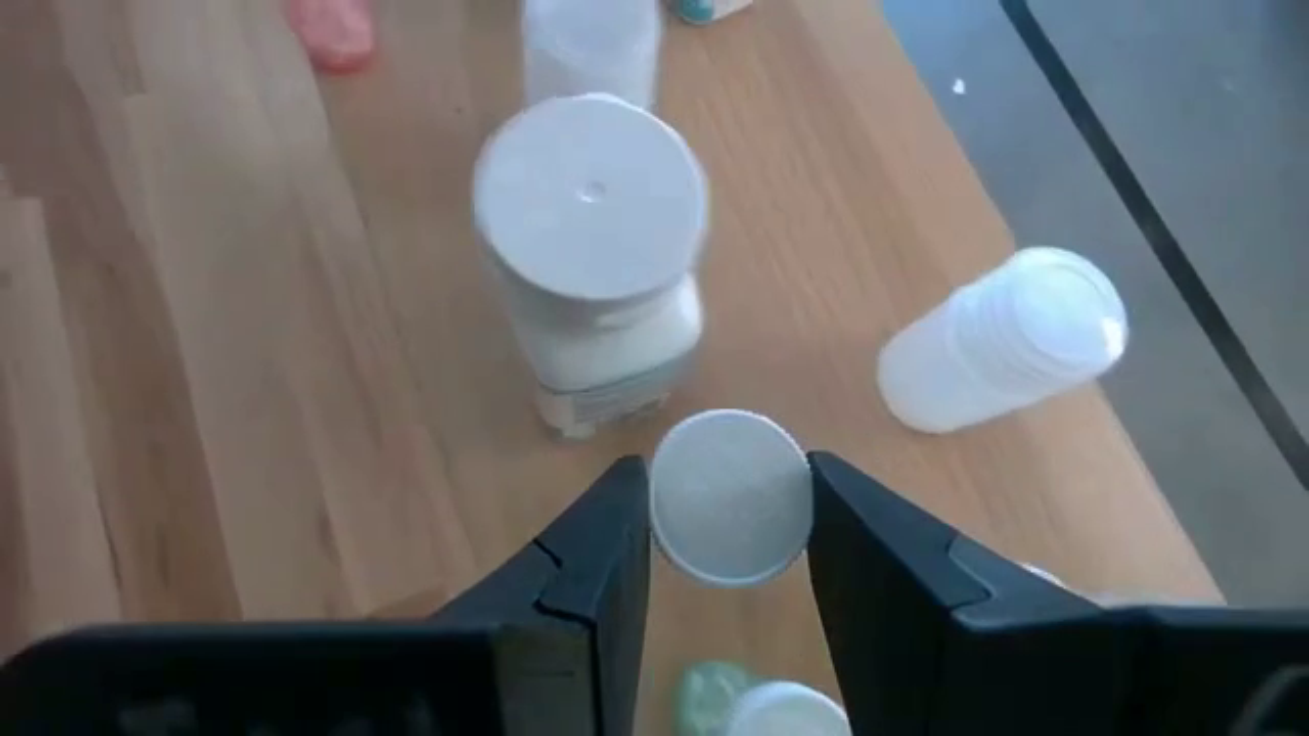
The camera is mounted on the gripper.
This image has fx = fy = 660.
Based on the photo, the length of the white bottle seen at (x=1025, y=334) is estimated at 65mm.
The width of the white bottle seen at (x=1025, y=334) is 31mm.
